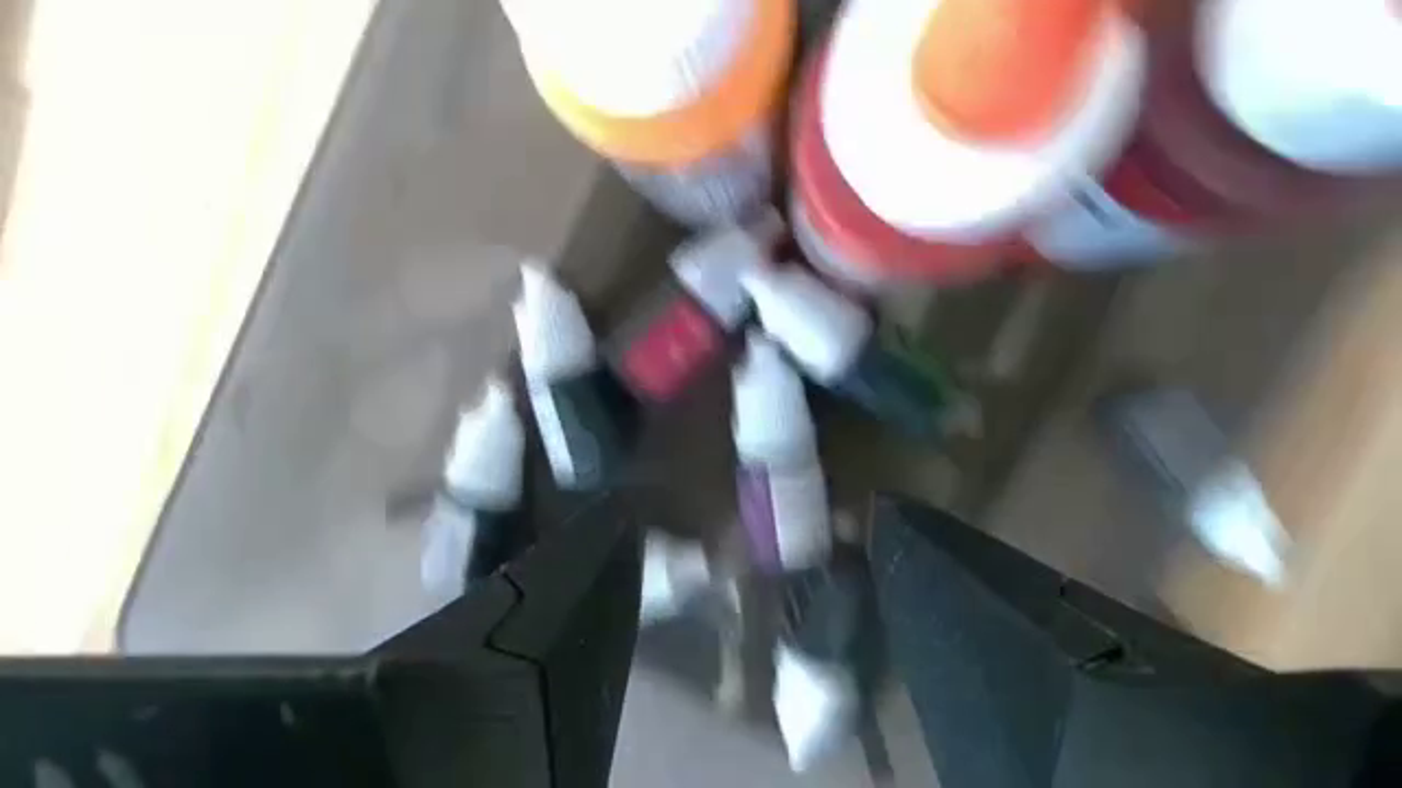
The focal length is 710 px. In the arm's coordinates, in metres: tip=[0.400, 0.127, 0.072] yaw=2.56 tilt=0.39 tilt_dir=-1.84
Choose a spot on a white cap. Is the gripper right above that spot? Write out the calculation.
White cap: pixel (816, 320)
Where the gripper would land: (779, 494)
Error right in the image ≈ 0.008 m
Error up in the image ≈ 0.035 m
Image right, in the arm's axes = (cos(yaw), sin(yaw)) = (cos(2.56), sin(2.56)) = (-0.836, 0.549)
Image up, in the arm's axes = (-sin(yaw), cos(yaw)) = (-0.549, -0.836)
Move = error right * image right + error up * image up = 0.008 * (-0.836, 0.549) + 0.035 * (-0.549, -0.836) = (-0.026, -0.025) m
New position = tip + move = (0.400, 0.127) + (-0.026, -0.025) = (0.374, 0.102) m
Distance to move = sqrt((-0.026)^2 + (-0.025)^2) = 0.036 m
Lined up (within 0.02 m)? 0.036 >= 0.02, so no
